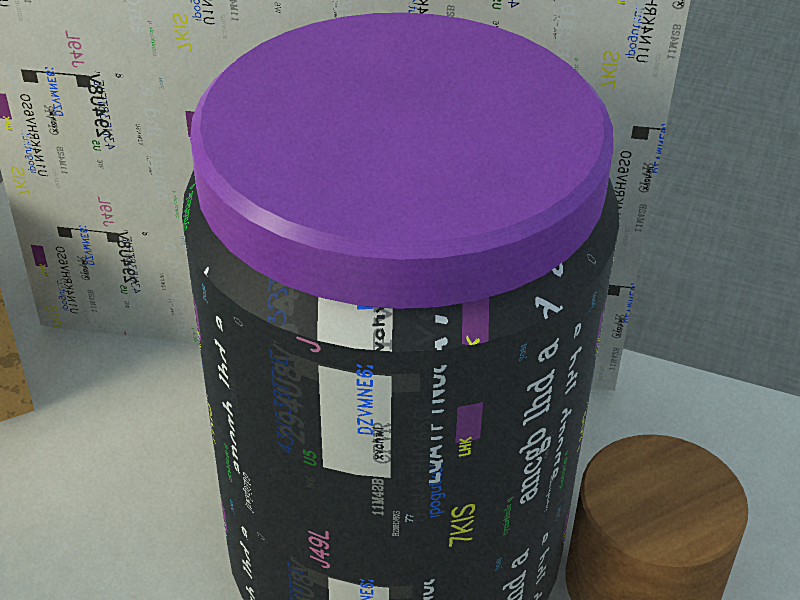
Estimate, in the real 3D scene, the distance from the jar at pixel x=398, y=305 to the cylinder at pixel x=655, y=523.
around 0.106 m
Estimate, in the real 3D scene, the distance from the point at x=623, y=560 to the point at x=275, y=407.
around 0.096 m
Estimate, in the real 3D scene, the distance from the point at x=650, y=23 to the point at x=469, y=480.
around 0.115 m
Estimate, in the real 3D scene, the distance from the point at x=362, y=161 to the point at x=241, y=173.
around 0.021 m
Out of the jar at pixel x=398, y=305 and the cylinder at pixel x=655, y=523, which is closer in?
the jar
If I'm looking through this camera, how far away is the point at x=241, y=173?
around 0.213 m
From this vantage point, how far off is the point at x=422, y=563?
around 0.251 m
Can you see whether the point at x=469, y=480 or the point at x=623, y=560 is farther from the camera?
the point at x=623, y=560
